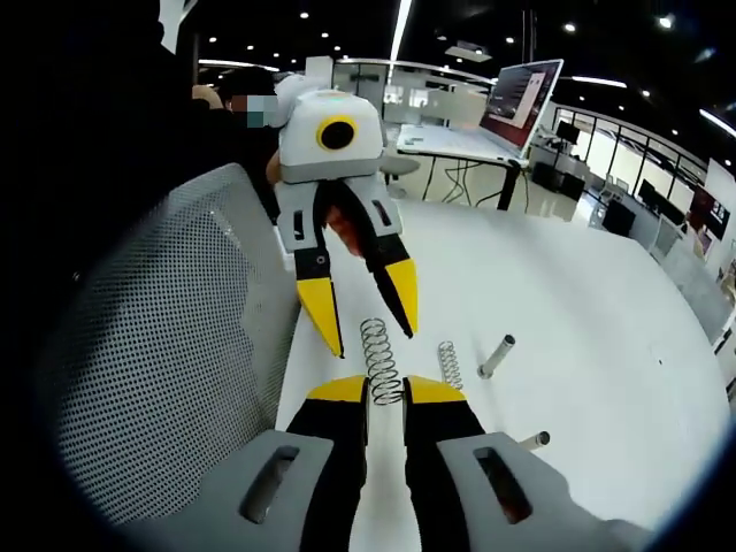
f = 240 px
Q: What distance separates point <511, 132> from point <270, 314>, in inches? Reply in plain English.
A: Measured point to point, point <511, 132> and point <270, 314> are 22.1 in apart.
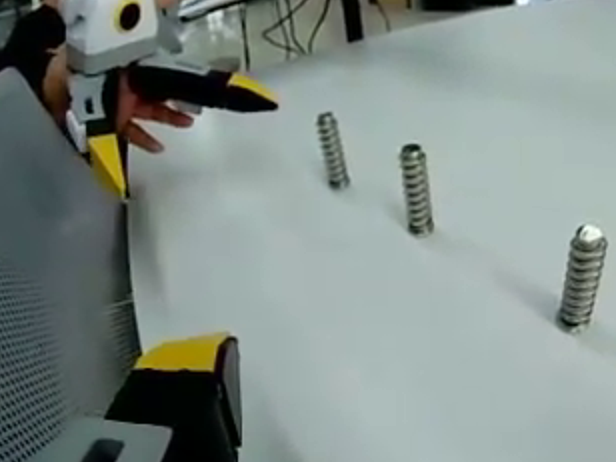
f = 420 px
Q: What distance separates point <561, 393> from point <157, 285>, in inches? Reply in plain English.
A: Measured point to point, point <561, 393> and point <157, 285> are 9.8 in apart.
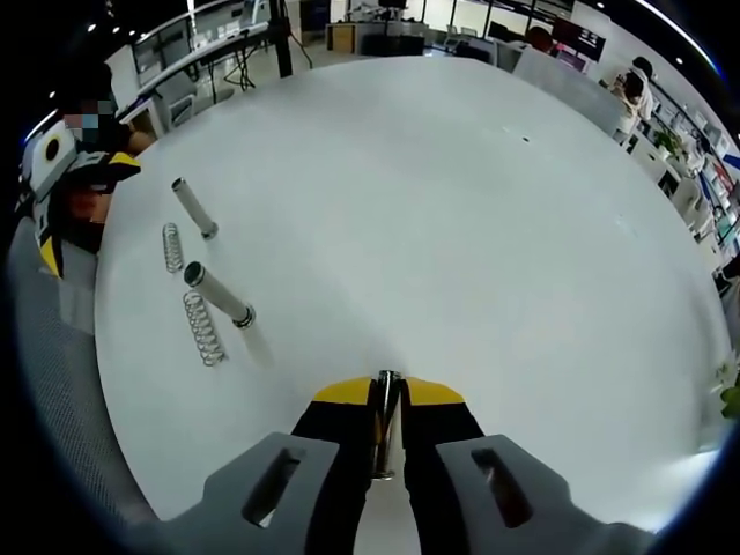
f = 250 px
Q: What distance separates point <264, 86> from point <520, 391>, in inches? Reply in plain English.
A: Measured point to point, point <264, 86> and point <520, 391> are 25.5 in apart.
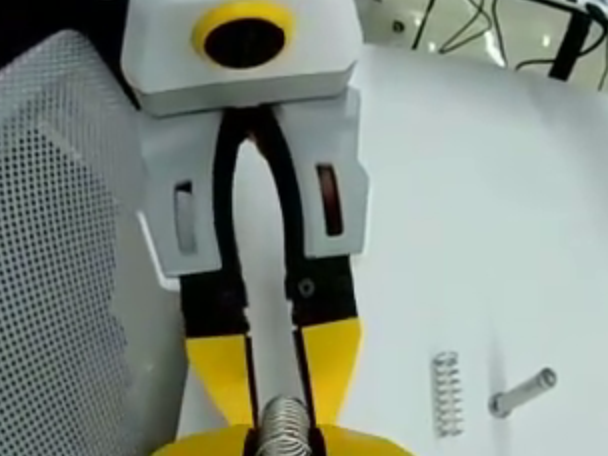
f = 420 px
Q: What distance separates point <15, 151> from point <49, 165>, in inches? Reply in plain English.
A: Measured point to point, point <15, 151> and point <49, 165> are 0.8 in apart.
